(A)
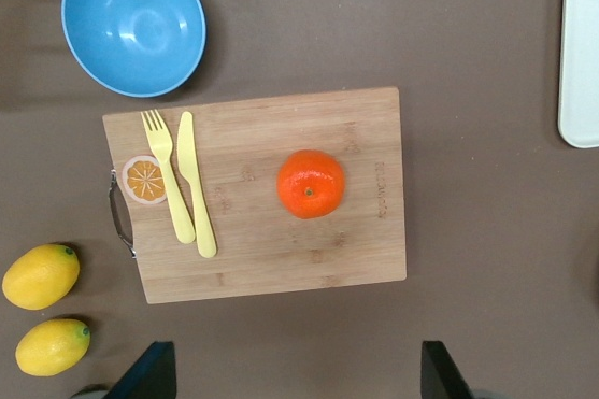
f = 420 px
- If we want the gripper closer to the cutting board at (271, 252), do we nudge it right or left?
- left
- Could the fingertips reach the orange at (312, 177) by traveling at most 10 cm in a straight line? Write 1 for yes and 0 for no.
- 0
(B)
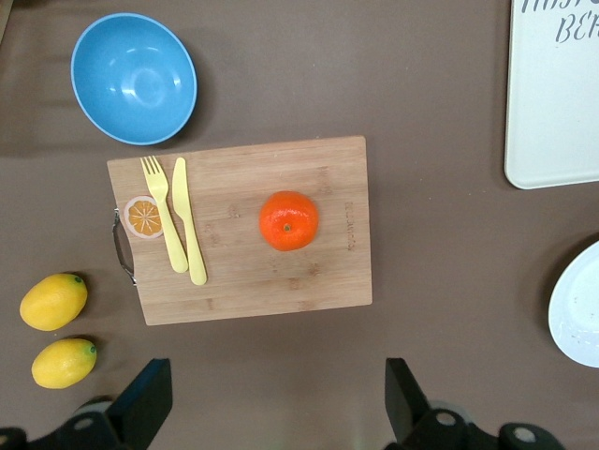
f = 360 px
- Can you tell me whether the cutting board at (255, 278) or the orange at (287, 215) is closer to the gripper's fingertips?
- the orange
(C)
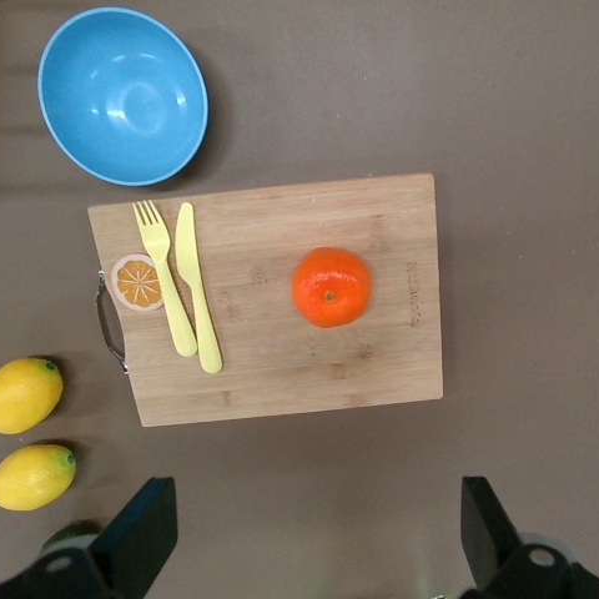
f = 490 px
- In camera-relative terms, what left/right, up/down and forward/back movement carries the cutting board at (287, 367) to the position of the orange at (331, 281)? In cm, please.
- right 4.9 cm, up 8.6 cm and back 8.4 cm
